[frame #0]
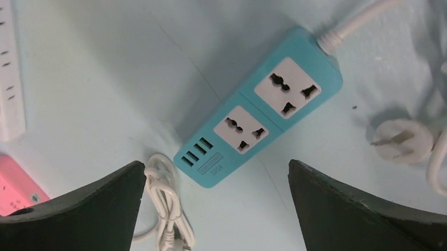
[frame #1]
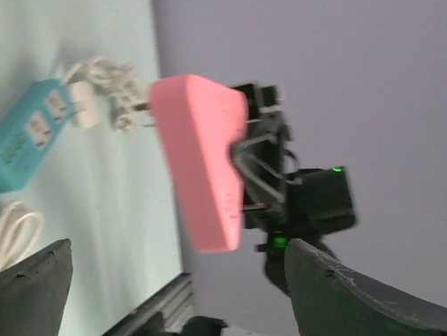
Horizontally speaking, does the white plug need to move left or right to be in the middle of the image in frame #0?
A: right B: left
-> B
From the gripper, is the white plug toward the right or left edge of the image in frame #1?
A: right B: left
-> B
